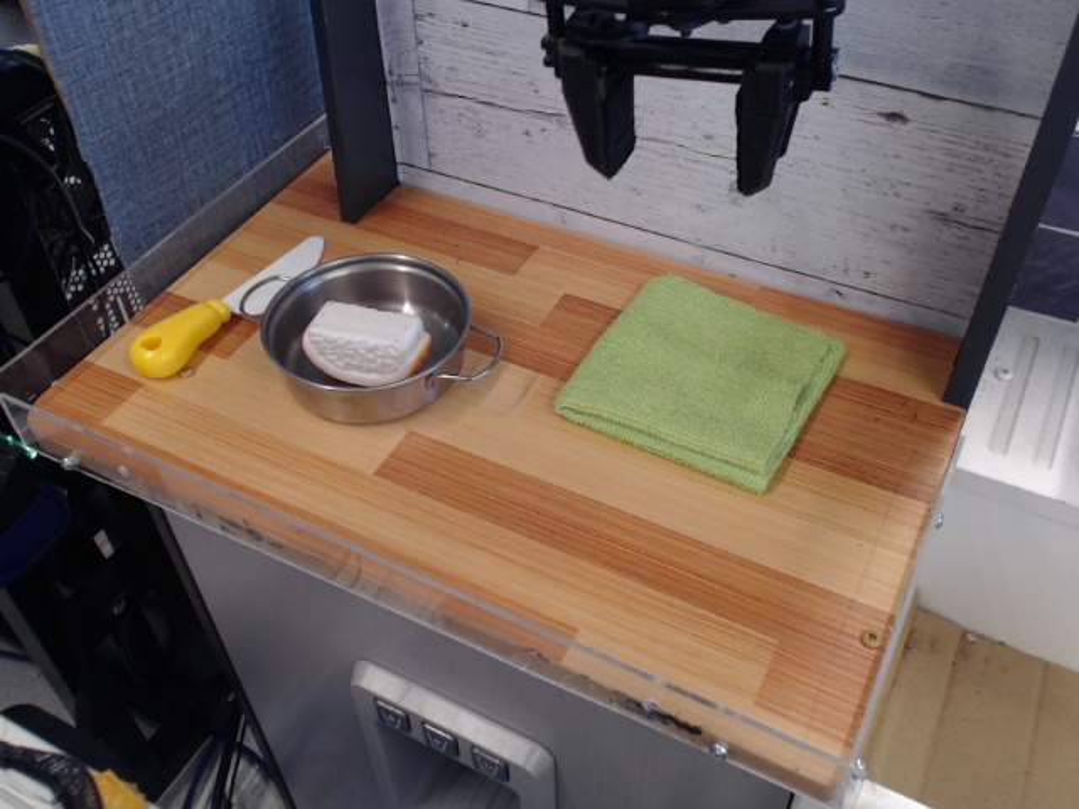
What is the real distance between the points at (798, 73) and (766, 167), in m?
0.033
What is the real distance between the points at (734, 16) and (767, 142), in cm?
4.3
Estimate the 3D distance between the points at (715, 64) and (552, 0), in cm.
5.9
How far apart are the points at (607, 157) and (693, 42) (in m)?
0.051
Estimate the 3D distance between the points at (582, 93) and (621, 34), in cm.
2.4
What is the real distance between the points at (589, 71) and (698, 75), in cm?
3.7
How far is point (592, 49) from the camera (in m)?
0.350
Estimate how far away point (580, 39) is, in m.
0.348
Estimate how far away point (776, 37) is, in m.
0.323
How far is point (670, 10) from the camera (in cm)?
32.2
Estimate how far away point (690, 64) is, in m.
0.341
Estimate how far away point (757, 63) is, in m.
0.322
